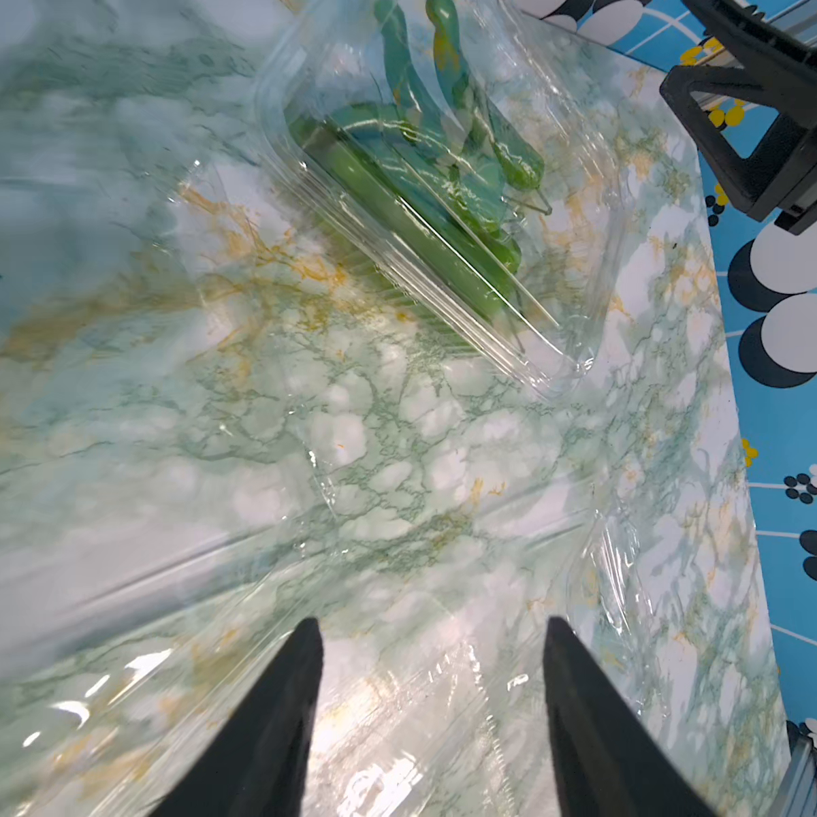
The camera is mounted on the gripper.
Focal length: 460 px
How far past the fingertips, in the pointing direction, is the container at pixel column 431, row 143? approx. 22.3 cm
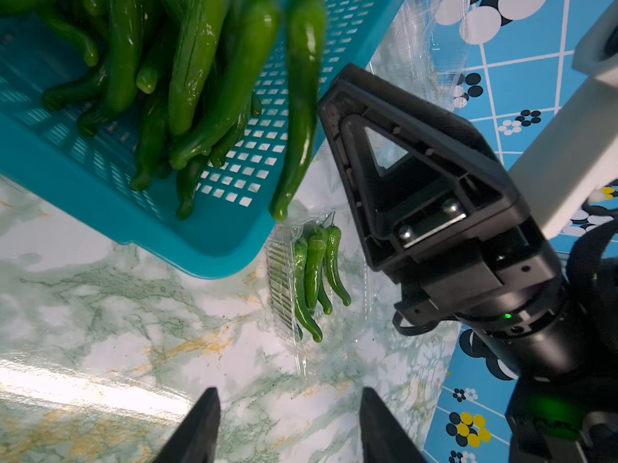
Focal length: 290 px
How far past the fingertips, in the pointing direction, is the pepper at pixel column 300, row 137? approx. 8.8 cm
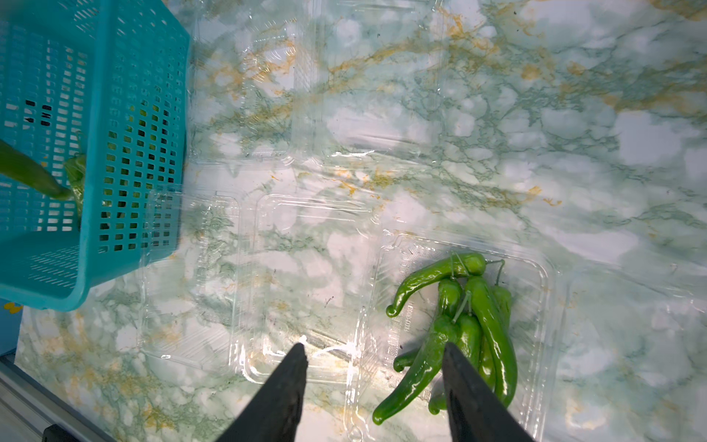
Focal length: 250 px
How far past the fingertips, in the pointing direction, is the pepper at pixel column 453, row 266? approx. 11.5 cm
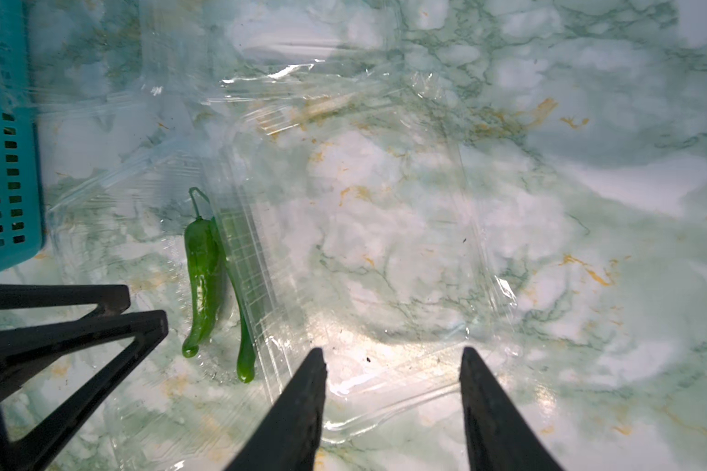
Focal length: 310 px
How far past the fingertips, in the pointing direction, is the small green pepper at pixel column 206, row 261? approx. 10.9 cm
